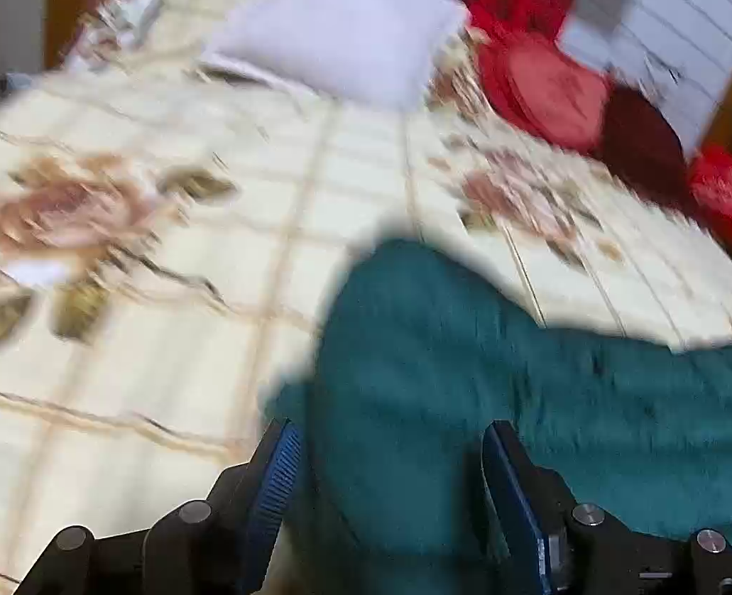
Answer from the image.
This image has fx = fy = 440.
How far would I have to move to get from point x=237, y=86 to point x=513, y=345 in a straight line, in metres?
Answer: 0.621 m
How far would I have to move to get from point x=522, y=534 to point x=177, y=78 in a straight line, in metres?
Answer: 0.733 m
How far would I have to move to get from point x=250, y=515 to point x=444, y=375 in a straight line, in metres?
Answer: 0.096 m
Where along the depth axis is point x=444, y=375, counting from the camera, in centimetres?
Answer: Close to 15.5 cm.
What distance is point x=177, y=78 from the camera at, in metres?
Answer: The depth is 0.591 m.
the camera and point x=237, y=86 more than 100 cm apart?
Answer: No
